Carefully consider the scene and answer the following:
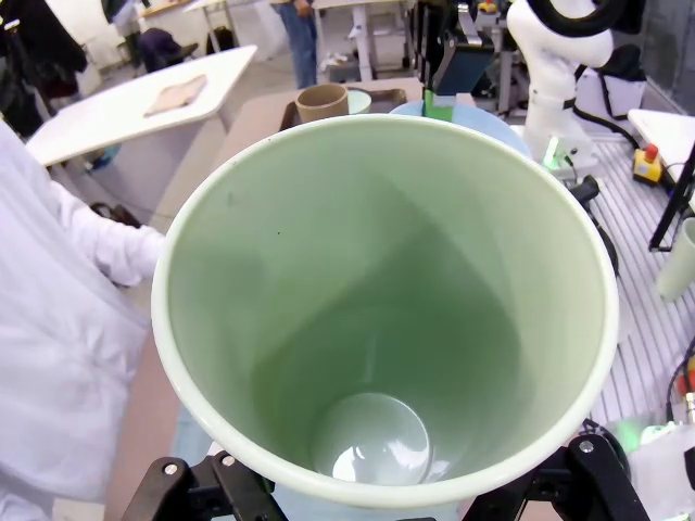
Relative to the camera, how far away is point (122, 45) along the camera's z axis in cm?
455.7

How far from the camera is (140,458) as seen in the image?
1.415 feet

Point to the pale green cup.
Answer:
(380, 315)

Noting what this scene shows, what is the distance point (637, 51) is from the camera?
5.260ft

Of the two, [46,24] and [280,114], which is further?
[46,24]

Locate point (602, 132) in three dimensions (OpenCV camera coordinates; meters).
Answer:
(0.773, -0.404, 0.969)

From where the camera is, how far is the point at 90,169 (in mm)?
2824

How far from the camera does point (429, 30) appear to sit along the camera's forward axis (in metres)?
0.232

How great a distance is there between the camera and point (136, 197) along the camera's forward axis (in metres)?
2.379

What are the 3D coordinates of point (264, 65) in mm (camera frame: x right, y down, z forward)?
(-824, -2026, 3574)

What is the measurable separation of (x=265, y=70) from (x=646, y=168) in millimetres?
3522

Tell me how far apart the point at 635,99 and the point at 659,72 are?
171.2 cm

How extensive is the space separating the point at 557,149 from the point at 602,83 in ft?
4.977

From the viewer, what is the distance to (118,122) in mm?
1189

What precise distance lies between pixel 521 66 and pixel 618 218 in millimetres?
2715

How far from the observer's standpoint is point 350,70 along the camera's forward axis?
2307mm

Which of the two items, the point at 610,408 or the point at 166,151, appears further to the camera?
the point at 166,151

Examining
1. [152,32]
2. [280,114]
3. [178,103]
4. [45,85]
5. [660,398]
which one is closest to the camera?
[660,398]
